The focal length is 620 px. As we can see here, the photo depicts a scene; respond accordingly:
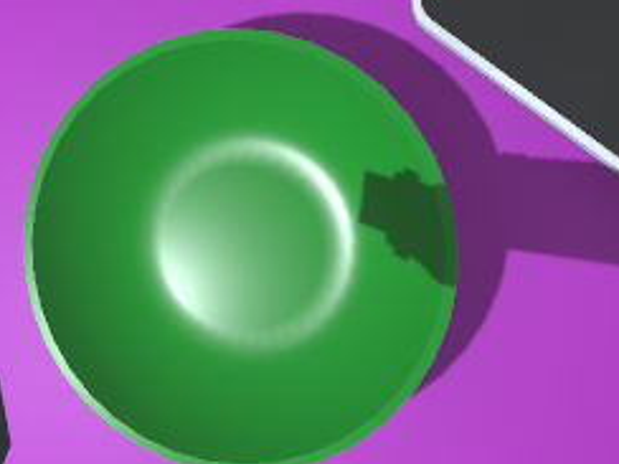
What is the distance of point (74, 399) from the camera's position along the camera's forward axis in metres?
0.210

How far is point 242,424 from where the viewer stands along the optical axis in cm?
18.5

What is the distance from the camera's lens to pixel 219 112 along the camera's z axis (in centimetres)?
18.6

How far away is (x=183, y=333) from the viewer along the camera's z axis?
198mm

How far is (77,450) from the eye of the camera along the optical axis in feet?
0.694

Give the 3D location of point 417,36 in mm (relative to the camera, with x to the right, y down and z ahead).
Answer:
(30, -56, 186)

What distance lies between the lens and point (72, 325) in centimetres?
18.5

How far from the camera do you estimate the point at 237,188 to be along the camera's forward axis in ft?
0.630

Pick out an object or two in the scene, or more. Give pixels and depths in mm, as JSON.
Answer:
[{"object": "bowl", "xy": [239, 252], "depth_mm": 194}]

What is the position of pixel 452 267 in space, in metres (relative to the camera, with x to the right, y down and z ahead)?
(0.035, 0.009, 0.163)

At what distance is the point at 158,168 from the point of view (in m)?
0.193
